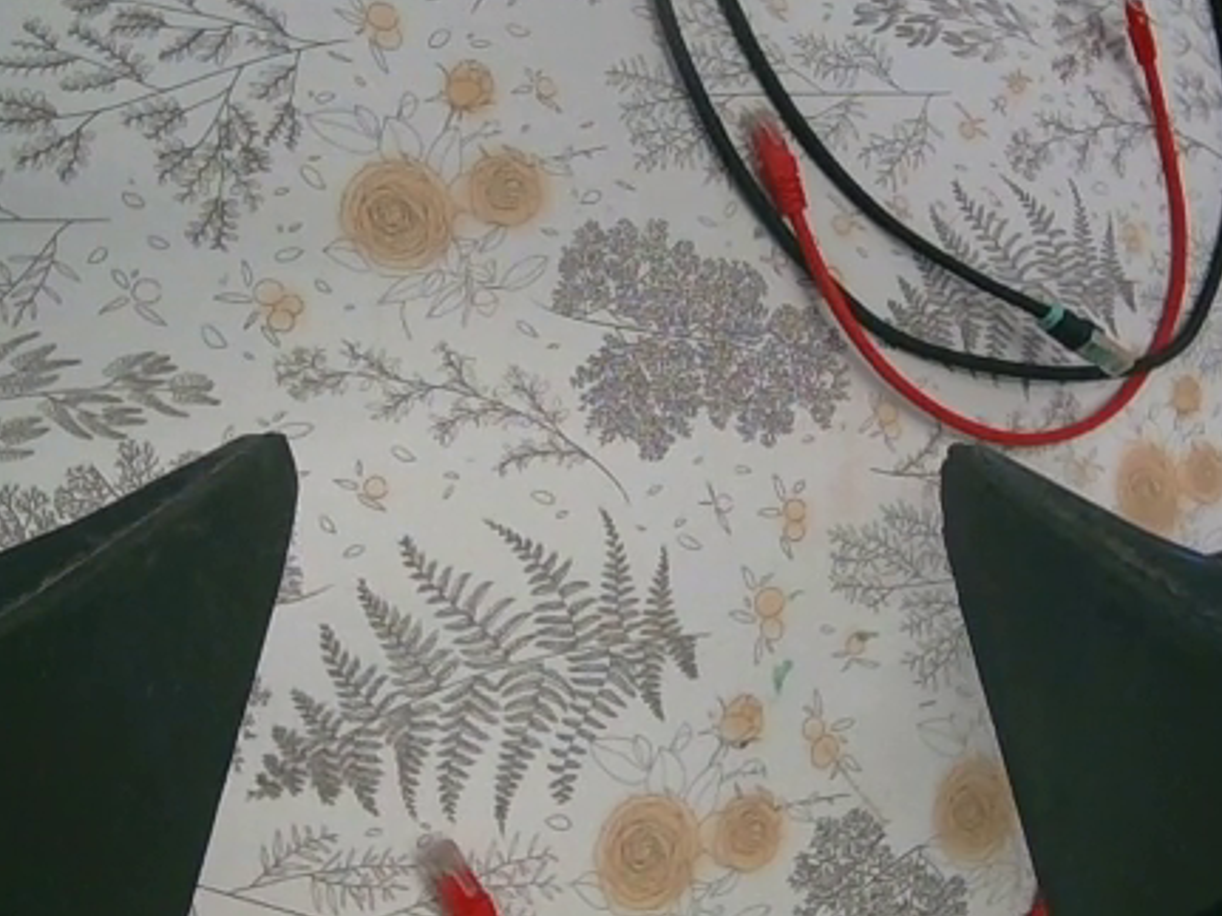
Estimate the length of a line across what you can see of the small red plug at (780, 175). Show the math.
Physical size ≈ 4.2 cm
Endpoints: (762, 118), (795, 218)
Size in the image = √((795 - 762)² + (218 - 118)²) = 105 px
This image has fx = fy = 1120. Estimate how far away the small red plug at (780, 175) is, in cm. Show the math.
Depth = focal length × physical size / size in the image = 1120 × 4.2 / 105 = 44.8 cm
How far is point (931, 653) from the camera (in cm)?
44.9
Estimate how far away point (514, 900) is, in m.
0.36
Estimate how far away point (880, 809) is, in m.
0.43
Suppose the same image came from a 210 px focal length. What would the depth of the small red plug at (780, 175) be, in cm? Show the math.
Depth = focal length × physical size / size in the image = 210 × 4.2 / 105 = 8.4 cm
